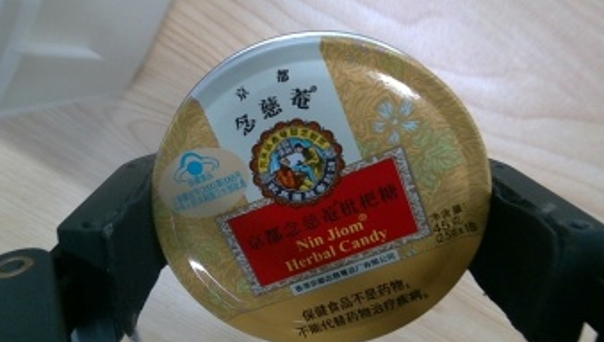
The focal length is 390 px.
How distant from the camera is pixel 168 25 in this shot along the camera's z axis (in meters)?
0.186

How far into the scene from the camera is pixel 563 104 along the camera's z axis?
204 mm

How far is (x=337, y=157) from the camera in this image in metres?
0.077

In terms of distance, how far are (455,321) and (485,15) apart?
169 mm

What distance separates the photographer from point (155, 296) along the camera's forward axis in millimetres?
223

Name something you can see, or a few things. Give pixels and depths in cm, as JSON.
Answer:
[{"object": "tin", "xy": [321, 184], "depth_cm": 7.8}]

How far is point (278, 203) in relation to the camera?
7.9 centimetres

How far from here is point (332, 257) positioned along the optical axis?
0.274 ft

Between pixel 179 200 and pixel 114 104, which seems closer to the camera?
pixel 179 200

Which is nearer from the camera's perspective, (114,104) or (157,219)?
(157,219)

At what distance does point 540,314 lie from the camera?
0.239 ft

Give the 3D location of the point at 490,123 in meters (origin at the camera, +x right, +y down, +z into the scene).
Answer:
(0.097, -0.025, 0.205)

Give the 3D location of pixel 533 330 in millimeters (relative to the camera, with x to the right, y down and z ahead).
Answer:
(42, 29, 74)

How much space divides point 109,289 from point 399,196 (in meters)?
0.058

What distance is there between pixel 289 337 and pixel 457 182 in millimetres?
50

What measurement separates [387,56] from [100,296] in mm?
68

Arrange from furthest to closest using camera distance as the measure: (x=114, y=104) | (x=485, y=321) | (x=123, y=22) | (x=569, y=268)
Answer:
(x=485, y=321) → (x=114, y=104) → (x=123, y=22) → (x=569, y=268)

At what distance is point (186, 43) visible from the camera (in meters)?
0.188
